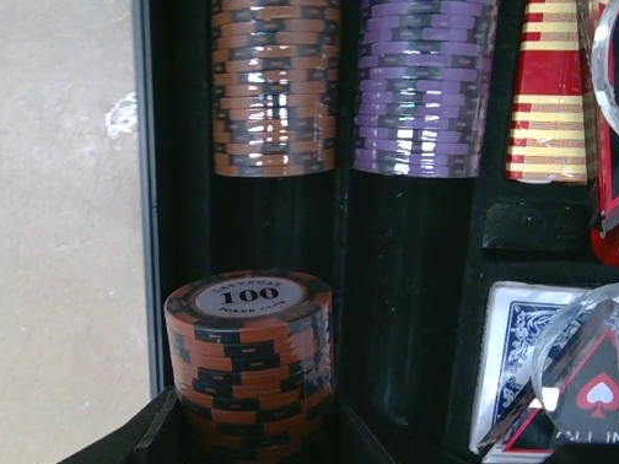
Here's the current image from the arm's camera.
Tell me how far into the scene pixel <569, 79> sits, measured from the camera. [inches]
6.6
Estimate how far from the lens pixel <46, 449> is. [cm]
24.2
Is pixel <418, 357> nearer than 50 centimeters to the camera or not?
Yes
